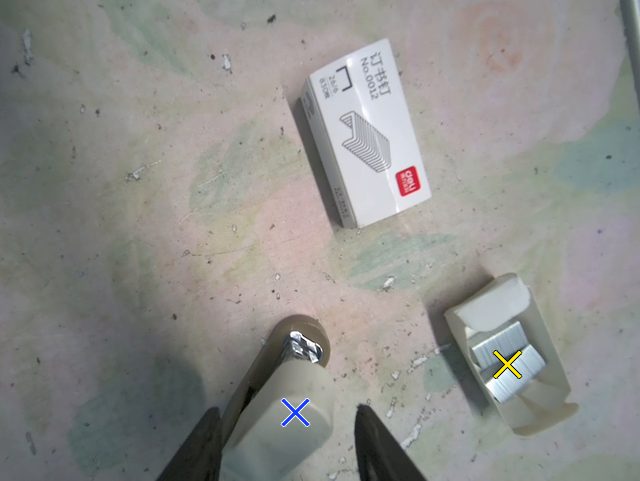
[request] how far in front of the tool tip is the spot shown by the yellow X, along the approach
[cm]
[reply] ~2.9 cm.
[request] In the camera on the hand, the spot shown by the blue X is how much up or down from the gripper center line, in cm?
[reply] Up: 1.4 cm.
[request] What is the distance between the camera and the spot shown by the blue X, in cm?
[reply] ~8.1 cm.
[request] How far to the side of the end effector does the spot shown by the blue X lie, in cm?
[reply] Right: 0.3 cm.
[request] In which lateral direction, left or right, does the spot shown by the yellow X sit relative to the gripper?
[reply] Right.
